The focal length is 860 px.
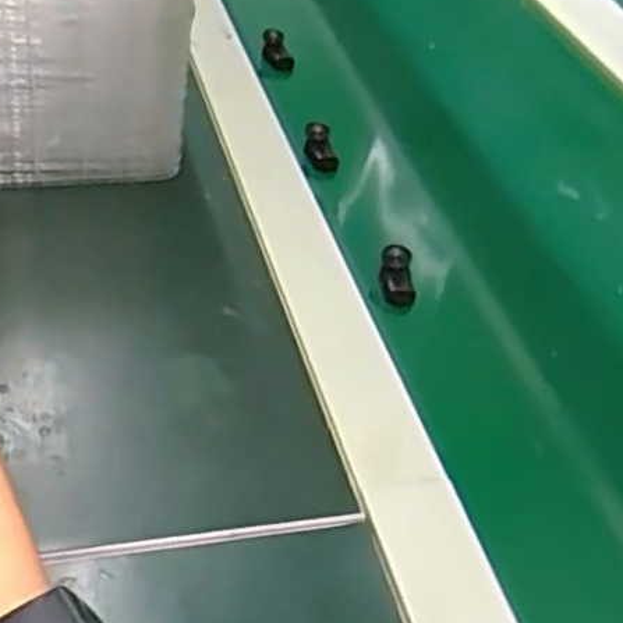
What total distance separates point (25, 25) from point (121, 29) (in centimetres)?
4.6

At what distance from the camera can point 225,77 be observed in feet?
1.878

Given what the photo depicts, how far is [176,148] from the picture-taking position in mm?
477

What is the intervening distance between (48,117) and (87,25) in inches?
2.13

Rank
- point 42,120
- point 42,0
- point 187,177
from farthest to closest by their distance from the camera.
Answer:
point 187,177 > point 42,120 > point 42,0

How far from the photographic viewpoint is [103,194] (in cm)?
46.9

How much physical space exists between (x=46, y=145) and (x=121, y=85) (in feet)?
0.169

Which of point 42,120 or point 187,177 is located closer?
point 42,120

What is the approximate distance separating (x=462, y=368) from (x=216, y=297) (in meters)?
0.720

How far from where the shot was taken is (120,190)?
47.2cm

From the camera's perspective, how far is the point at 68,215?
46.0cm

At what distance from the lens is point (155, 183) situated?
1.569 ft

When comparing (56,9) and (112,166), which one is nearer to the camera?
(56,9)

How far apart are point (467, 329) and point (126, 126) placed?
0.722 meters

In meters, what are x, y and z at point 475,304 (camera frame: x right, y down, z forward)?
(0.201, -0.009, 1.080)

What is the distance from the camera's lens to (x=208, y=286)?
17.12 inches

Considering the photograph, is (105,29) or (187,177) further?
(187,177)

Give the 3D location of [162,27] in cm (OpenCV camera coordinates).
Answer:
(-7.5, -14.2, 42.9)

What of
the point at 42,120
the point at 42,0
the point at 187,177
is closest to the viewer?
the point at 42,0

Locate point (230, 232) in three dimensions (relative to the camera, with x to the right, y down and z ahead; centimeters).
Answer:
(-4.3, -4.2, 46.0)

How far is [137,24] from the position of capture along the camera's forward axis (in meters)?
0.424

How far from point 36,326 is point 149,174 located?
10.5cm

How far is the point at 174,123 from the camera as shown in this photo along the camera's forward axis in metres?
0.468
